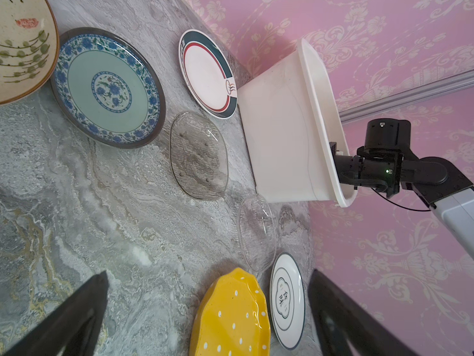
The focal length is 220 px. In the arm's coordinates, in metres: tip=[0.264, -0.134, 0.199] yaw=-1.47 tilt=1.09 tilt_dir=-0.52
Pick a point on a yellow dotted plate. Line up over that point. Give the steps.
Yellow dotted plate: pixel (230, 331)
Going straight down, the gripper lands at: (62, 263)
Gap right in the image ≈ 0.257 m
Gap up in the image ≈ -0.110 m
Image right, in the arm's axes = (cos(yaw), sin(yaw)) = (cos(-1.47), sin(-1.47)) = (0.101, -0.995)
Image up, in the arm's axes = (-sin(yaw), cos(yaw)) = (0.995, 0.101)
Move = gap right · image right + gap up · image up = 0.257 · (0.101, -0.995) + (-0.110) · (0.995, 0.101) = (-0.083, -0.267) m
Target = tip + move = (0.264, -0.134) + (-0.083, -0.267) = (0.181, -0.401) m
Distance to move = √((-0.083)² + (-0.267)²) = 0.280 m
Lined up already (within 0.02 m)? 0.280 ≥ 0.02, so no
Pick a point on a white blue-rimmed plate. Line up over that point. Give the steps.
White blue-rimmed plate: pixel (105, 81)
Going straight down, the gripper lands at: (62, 263)
Gap right in the image ≈ 0.009 m
Gap up in the image ≈ 0.206 m
Image right, in the arm's axes = (cos(yaw), sin(yaw)) = (cos(-1.47), sin(-1.47)) = (0.101, -0.995)
Image up, in the arm's axes = (-sin(yaw), cos(yaw)) = (0.995, 0.101)
Move = gap right · image right + gap up · image up = 0.009 · (0.101, -0.995) + 0.206 · (0.995, 0.101) = (0.206, 0.012) m
Target = tip + move = (0.264, -0.134) + (0.206, 0.012) = (0.470, -0.122) m
Distance to move = √(0.206² + 0.012²) = 0.206 m
Lined up already (within 0.02 m)? 0.206 ≥ 0.02, so no
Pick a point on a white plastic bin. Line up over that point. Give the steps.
White plastic bin: pixel (292, 125)
Going straight down, the gripper lands at: (62, 263)
Gap right in the image ≈ 0.351 m
Gap up in the image ≈ 0.237 m
Image right, in the arm's axes = (cos(yaw), sin(yaw)) = (cos(-1.47), sin(-1.47)) = (0.101, -0.995)
Image up, in the arm's axes = (-sin(yaw), cos(yaw)) = (0.995, 0.101)
Move = gap right · image right + gap up · image up = 0.351 · (0.101, -0.995) + 0.237 · (0.995, 0.101) = (0.271, -0.325) m
Target = tip + move = (0.264, -0.134) + (0.271, -0.325) = (0.535, -0.459) m
Distance to move = √(0.271² + (-0.325)²) = 0.423 m
Lined up already (within 0.02 m)? 0.423 ≥ 0.02, so no
